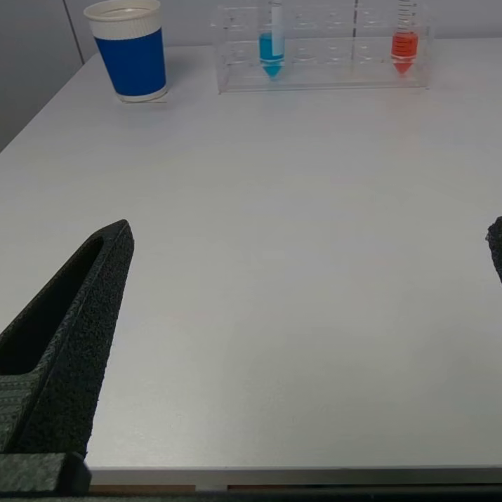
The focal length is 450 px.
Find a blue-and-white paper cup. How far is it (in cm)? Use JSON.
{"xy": [124, 20], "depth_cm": 44.1}
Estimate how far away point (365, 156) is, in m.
0.41
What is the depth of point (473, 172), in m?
0.38
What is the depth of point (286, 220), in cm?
34.1
